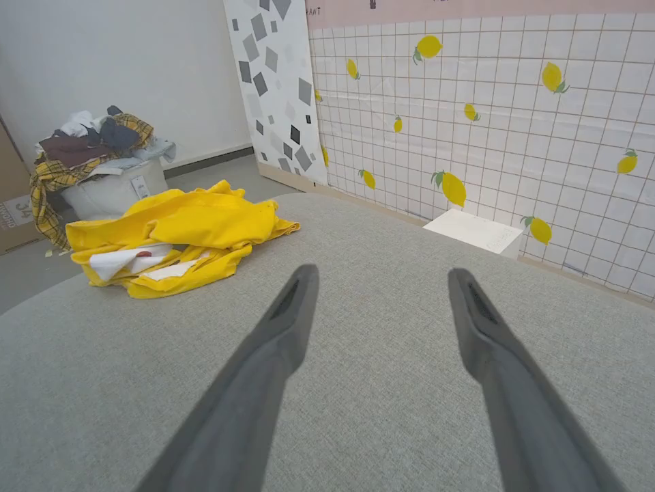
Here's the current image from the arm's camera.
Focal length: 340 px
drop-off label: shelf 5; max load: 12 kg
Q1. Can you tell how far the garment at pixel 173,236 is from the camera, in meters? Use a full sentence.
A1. The distance from the camera to the garment at pixel 173,236 is 0.380 metres.

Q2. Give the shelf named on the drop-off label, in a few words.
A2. Shelf 5

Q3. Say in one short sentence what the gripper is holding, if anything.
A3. The gripper isn't holding anything.

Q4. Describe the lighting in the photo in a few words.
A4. Bright, even indoor lighting

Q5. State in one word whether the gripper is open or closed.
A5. Open

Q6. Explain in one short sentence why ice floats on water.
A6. Ice floats because it is less dense than liquid water.

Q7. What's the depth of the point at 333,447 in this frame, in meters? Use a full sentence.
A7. The camera sees the point at 333,447 at a depth of 0.212 metres.

